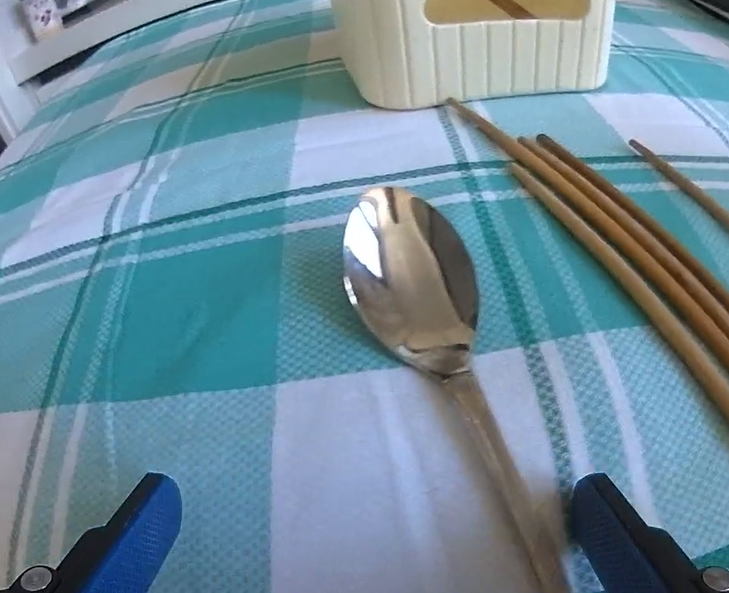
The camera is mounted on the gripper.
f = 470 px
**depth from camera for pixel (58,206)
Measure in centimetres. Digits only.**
25.0

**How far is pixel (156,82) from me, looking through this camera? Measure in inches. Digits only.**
14.5

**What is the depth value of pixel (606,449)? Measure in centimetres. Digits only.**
11.1

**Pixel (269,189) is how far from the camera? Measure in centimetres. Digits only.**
21.3

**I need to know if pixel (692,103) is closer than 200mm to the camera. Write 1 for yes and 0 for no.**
0

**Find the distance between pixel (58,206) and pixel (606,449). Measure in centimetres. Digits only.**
31.2

